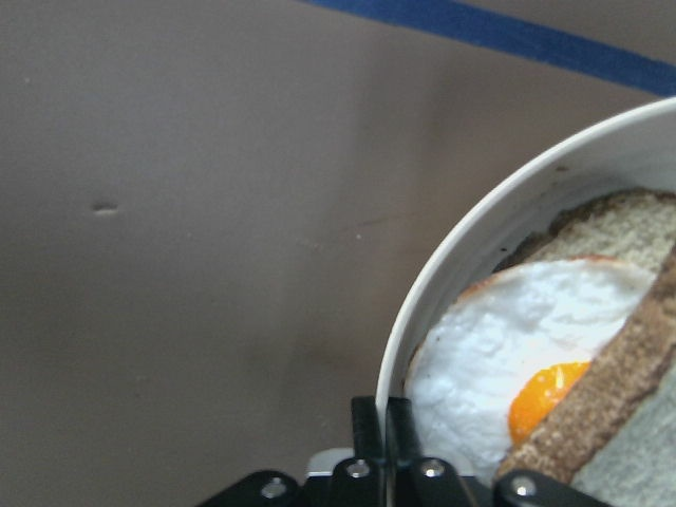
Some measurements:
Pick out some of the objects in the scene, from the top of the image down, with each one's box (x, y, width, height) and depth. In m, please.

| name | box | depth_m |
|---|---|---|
| blue tape strip | [303, 0, 373, 96] | 0.143 |
| brown bread slice | [495, 188, 181, 85] | 0.145 |
| brown bread slice | [496, 247, 180, 236] | 0.126 |
| fried egg | [405, 257, 249, 228] | 0.143 |

